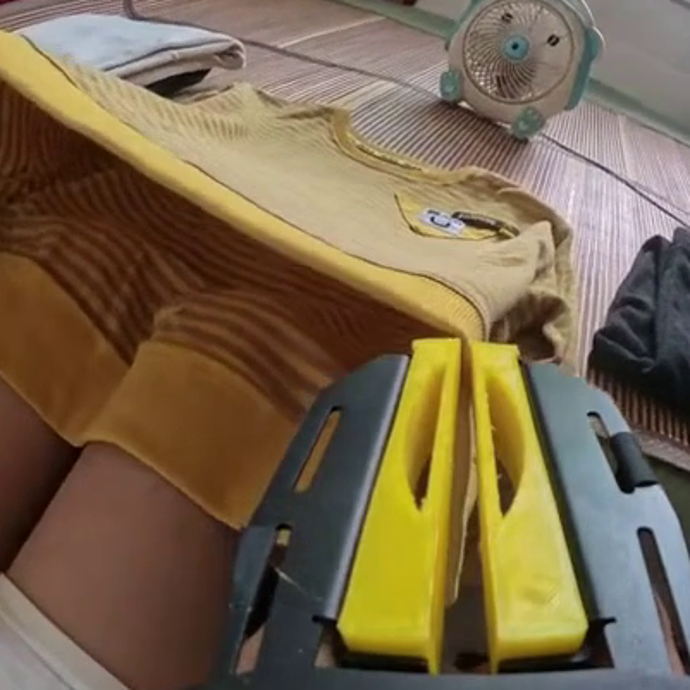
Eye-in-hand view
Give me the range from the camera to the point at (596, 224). 67.8 centimeters
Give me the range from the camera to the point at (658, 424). 41.5 centimeters
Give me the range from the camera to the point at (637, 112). 141.0 centimeters
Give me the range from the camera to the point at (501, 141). 84.8 centimeters
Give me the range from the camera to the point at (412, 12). 161.2 centimeters
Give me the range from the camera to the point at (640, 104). 154.0 centimeters
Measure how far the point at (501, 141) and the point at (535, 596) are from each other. 93.5 centimeters
